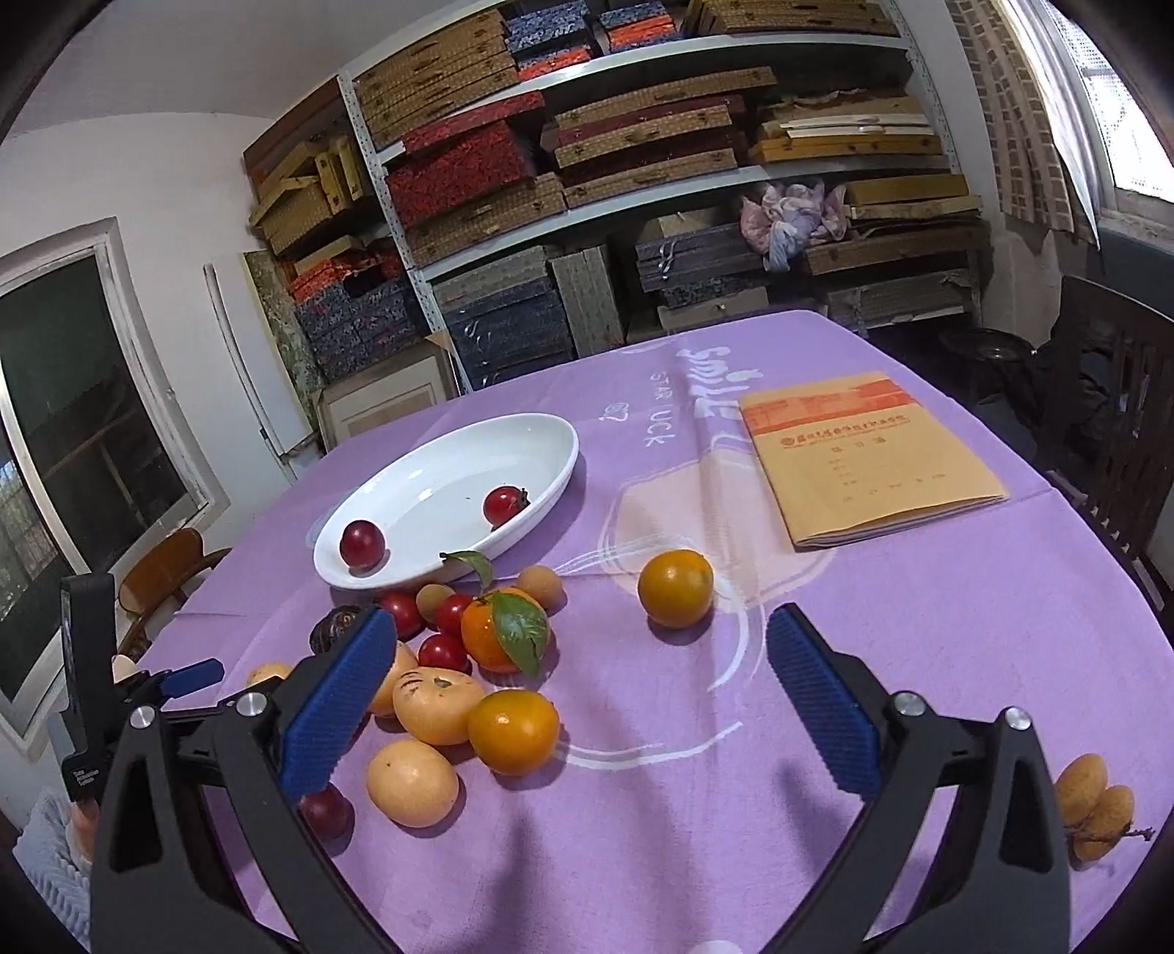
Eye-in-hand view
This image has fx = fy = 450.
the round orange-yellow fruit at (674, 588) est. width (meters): 0.036
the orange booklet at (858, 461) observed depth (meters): 0.262
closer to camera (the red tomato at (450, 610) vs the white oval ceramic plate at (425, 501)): red tomato
